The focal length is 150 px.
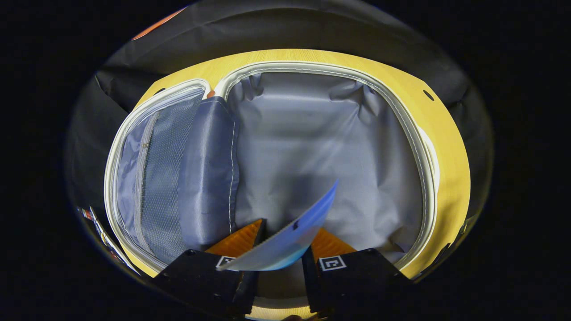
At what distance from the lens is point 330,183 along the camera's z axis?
150mm

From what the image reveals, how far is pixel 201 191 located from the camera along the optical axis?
0.295ft

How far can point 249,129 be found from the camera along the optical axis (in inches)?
6.66

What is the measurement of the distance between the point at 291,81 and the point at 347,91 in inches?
3.16

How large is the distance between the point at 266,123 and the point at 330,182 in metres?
0.111

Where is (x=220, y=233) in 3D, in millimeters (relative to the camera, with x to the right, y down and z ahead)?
(-52, 64, 95)

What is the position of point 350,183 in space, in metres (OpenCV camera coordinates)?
(0.074, 0.025, 0.148)

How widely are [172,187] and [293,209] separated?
0.450 ft

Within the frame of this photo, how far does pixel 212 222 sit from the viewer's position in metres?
0.090

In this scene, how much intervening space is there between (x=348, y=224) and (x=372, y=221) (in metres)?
0.033

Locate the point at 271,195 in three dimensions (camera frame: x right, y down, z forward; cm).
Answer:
(-1.4, 3.8, 14.6)

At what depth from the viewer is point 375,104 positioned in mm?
151

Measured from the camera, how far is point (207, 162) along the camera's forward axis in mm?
101

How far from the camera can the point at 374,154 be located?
157 mm

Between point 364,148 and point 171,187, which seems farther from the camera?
point 364,148

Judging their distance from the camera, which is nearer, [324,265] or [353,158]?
[324,265]

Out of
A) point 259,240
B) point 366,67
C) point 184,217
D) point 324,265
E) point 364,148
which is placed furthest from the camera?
point 366,67

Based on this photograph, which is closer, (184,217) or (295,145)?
(184,217)

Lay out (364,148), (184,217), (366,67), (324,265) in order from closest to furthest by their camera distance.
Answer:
(324,265) → (184,217) → (364,148) → (366,67)

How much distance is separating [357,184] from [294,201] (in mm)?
74

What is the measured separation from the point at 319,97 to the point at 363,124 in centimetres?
7.5

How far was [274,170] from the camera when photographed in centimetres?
15.5

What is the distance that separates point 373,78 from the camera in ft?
0.424
